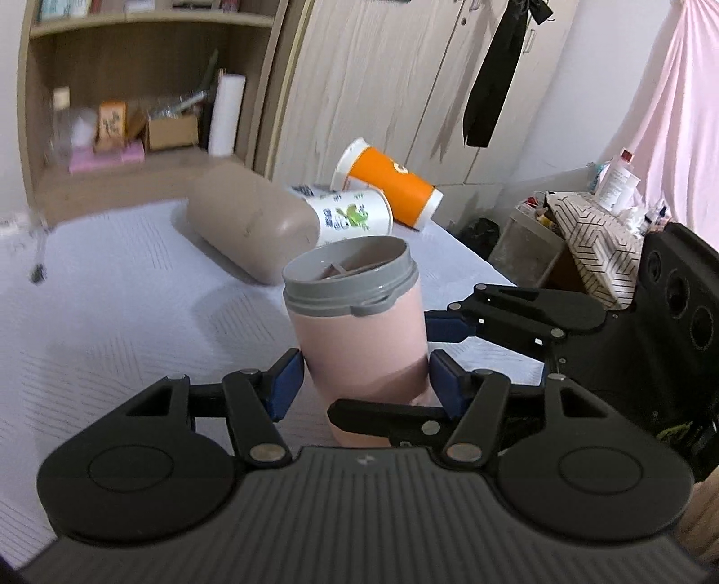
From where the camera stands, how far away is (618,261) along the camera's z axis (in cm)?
56.4

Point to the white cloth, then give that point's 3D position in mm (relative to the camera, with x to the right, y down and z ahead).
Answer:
(111, 314), at (-186, 28, 196)

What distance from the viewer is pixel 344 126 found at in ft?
2.177

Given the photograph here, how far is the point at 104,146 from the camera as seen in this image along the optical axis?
0.505 meters

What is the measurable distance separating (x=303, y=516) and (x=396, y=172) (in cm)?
40.9

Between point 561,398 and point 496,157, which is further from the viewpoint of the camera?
point 496,157

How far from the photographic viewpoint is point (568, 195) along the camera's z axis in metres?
0.682

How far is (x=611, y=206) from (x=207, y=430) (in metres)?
0.983

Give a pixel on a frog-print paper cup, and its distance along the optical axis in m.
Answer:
(350, 216), 0.310 m

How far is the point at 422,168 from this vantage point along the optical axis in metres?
0.918

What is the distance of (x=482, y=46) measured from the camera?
2.320ft

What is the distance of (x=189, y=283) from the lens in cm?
24.8

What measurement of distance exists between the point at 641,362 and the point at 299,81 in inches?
24.83

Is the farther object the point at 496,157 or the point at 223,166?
the point at 496,157

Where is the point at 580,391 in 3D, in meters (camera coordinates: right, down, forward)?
(0.063, 0.033, 0.078)

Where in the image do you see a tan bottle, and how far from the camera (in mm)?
(252,220), 235 mm

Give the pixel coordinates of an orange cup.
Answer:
(391, 179)

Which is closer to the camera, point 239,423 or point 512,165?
point 239,423

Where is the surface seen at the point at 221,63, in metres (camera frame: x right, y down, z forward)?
(-0.346, -0.522, 0.644)

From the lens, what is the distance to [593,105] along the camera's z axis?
96.9 centimetres

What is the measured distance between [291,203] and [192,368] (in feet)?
0.467
